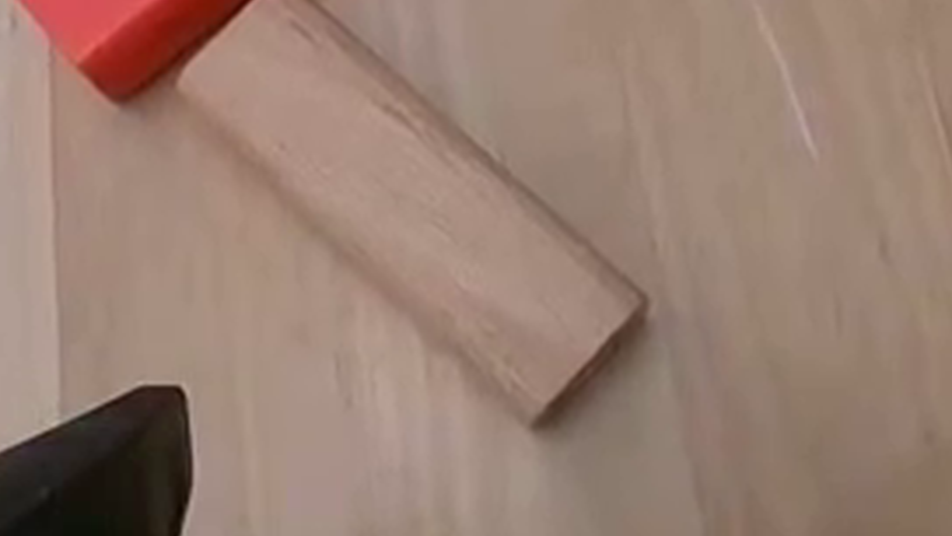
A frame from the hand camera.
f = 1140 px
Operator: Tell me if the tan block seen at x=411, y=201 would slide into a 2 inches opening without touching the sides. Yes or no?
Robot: yes
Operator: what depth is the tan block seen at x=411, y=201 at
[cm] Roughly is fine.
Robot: 17 centimetres
